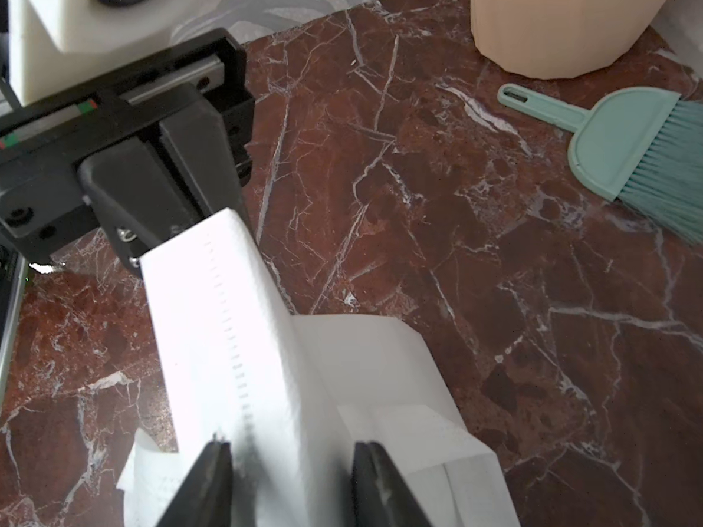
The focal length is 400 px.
Q: The point at 697,377 vs the point at 148,259, which is nearer the lens?
A. the point at 697,377 B. the point at 148,259
A: B
Q: The point at 341,453: less than 20 cm from camera?
A. Yes B. No
A: A
Q: camera to the point at 204,432 distance pls
A. 97.7 cm B. 20.7 cm C. 45.0 cm D. 9.6 cm
A: D
